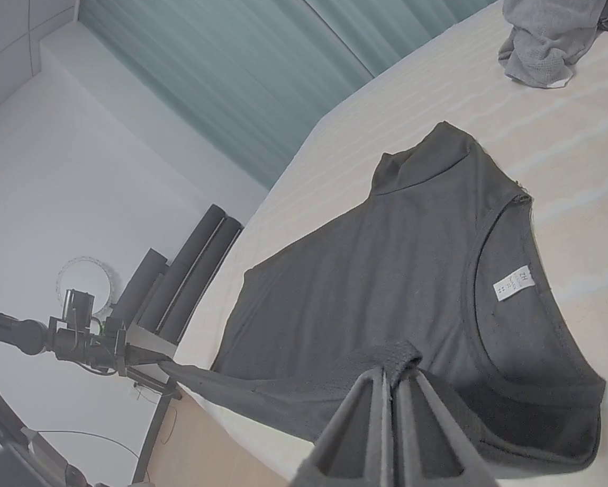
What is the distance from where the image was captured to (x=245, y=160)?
2.628 meters

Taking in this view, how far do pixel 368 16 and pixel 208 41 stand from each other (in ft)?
3.822

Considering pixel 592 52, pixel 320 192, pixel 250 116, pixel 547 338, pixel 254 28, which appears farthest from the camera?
pixel 250 116

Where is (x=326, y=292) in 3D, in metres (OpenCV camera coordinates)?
(0.030, 0.068, 0.378)

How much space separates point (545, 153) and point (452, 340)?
0.215 metres

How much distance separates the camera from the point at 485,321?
0.565 feet

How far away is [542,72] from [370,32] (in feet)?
4.624

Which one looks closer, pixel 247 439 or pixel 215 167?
pixel 247 439

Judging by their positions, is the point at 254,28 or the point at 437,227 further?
the point at 254,28

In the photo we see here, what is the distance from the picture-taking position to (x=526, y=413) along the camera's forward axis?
111 millimetres

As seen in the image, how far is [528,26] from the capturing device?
0.719 feet

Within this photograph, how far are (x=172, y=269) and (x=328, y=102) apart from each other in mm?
1751

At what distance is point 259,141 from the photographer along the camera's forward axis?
7.685ft

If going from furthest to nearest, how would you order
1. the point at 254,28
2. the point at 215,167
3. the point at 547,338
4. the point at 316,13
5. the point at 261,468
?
the point at 215,167 → the point at 254,28 → the point at 316,13 → the point at 261,468 → the point at 547,338

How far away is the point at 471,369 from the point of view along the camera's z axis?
0.522ft

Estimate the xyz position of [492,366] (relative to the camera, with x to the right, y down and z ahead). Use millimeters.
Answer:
(121, 86, 145)

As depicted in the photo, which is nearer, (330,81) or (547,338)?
(547,338)

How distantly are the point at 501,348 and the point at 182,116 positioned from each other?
2.900 m

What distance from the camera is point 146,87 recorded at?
2255mm

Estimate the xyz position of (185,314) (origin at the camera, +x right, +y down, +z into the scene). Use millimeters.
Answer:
(-953, 552, 2165)

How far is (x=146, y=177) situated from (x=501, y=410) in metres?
2.750

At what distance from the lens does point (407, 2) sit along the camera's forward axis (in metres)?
1.043

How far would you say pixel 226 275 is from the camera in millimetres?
920
